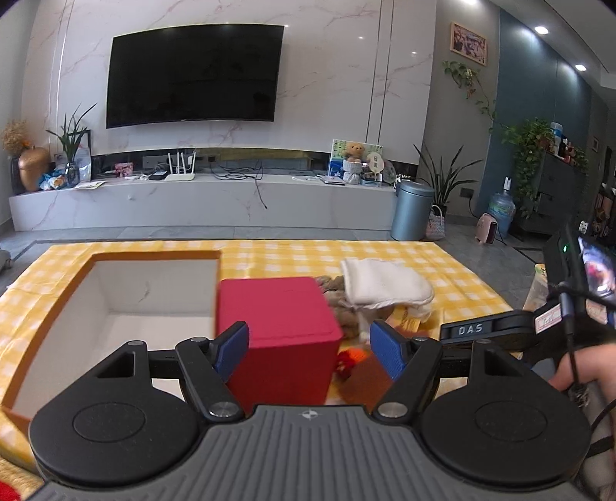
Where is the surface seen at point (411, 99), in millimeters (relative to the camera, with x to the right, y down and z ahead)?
(780, -1190, 1842)

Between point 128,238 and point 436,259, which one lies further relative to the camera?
point 128,238

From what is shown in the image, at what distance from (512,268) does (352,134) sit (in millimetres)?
1519

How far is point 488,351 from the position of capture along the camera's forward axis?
7.9cm

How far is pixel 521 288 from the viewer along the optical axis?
146.2 centimetres

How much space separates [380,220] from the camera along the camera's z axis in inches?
77.95

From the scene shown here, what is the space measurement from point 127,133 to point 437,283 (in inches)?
80.62

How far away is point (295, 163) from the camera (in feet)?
6.398

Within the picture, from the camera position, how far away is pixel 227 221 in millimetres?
1772

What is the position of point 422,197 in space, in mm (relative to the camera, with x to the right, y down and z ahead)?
(734, -380, 1720)

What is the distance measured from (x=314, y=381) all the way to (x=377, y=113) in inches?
80.00

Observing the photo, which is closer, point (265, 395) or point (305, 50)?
point (265, 395)

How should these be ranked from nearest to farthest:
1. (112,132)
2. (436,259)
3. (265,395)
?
1. (265,395)
2. (436,259)
3. (112,132)

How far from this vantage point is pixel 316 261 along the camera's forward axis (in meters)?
0.653

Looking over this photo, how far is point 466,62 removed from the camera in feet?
5.674

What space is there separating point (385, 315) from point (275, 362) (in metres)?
0.219

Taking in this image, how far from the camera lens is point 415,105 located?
187.1 cm

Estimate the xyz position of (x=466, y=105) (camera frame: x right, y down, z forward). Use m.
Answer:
(1.333, -1.277, 1.915)

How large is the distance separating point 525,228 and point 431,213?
52.29 inches

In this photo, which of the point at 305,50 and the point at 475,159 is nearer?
the point at 305,50

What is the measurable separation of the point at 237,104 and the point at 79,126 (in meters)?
1.243

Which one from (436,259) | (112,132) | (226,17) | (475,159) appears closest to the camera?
(436,259)

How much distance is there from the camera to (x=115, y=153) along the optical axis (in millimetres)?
1621
